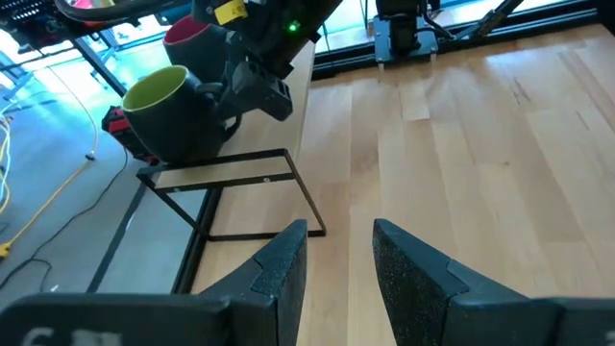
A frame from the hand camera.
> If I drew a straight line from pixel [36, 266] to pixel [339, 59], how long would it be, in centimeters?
226.3 cm.
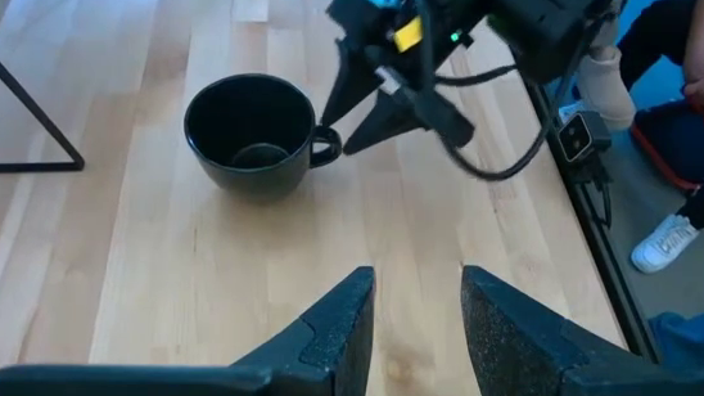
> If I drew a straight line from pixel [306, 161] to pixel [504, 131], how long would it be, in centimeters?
25.9 cm.
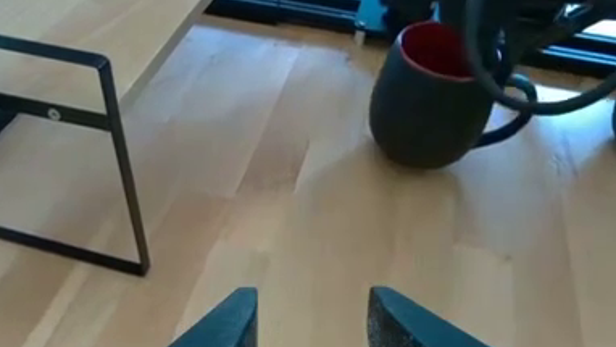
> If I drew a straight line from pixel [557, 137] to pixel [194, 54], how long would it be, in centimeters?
40.8 cm.
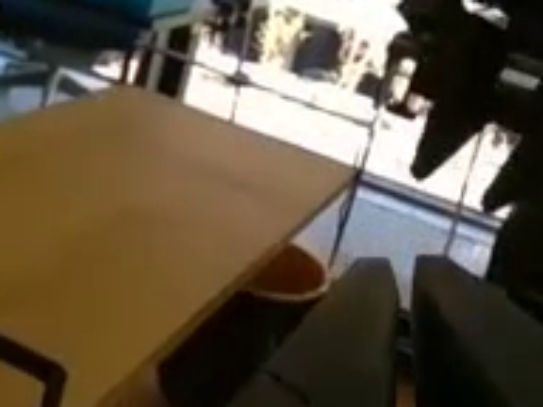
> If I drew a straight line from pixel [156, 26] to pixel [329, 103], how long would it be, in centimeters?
144.1 cm.
